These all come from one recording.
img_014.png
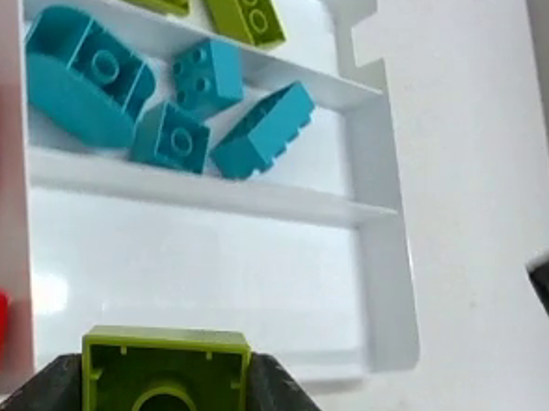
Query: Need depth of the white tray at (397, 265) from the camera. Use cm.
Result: 47.1 cm
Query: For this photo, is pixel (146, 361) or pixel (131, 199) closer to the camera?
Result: pixel (146, 361)
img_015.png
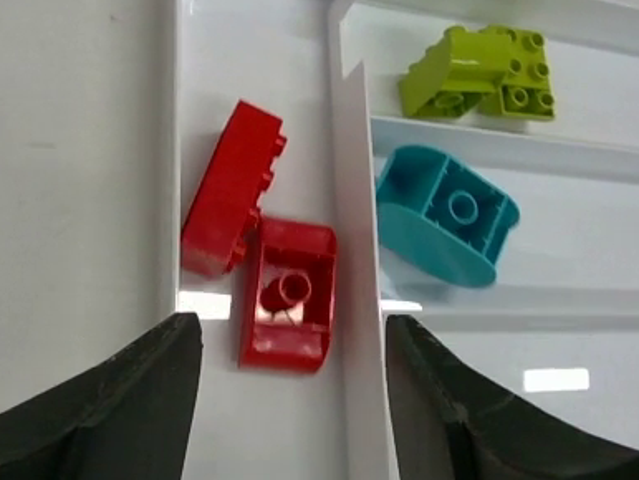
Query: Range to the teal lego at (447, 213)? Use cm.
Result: 25.6 cm
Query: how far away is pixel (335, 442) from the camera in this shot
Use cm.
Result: 26.1 cm
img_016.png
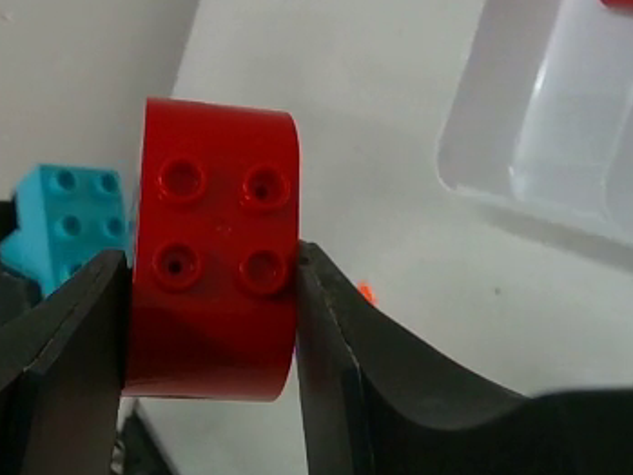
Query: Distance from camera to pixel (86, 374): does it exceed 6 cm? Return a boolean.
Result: true
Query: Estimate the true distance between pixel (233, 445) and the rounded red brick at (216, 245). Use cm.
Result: 36.7 cm
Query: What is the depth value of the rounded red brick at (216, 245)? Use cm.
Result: 13.1 cm
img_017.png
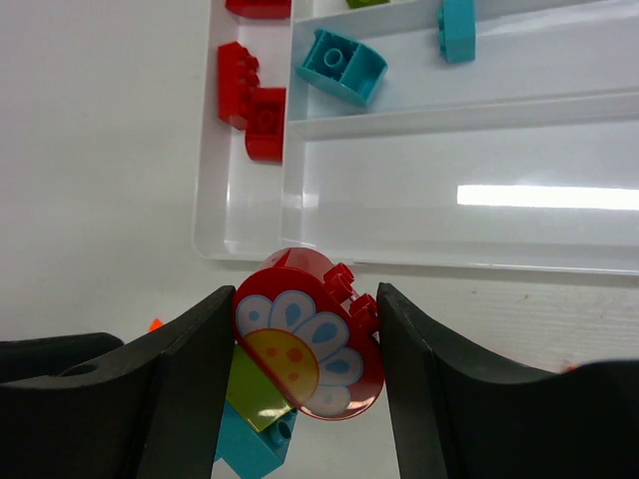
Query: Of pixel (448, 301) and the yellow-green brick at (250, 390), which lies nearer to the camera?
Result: the yellow-green brick at (250, 390)
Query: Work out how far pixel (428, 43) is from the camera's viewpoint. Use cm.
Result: 29.3 cm
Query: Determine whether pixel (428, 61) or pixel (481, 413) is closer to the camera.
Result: pixel (481, 413)
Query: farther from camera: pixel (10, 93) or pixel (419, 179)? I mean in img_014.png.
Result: pixel (419, 179)
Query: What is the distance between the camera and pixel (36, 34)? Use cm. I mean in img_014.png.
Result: 32.1 cm
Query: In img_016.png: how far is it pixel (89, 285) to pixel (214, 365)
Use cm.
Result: 2.8 cm
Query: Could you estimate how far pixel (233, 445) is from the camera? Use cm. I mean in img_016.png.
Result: 47.2 cm
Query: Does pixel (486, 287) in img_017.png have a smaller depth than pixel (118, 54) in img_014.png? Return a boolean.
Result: true
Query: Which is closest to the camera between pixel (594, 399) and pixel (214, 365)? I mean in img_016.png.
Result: pixel (594, 399)
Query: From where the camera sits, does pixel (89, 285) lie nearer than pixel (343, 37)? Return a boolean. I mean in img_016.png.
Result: true
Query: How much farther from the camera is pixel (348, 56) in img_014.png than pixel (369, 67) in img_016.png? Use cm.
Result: 9.7 cm
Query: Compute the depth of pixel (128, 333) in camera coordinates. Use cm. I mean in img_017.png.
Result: 38.5 cm
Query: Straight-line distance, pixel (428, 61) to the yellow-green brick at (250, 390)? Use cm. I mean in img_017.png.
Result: 26.3 cm
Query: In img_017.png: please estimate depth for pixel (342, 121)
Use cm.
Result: 28.6 cm
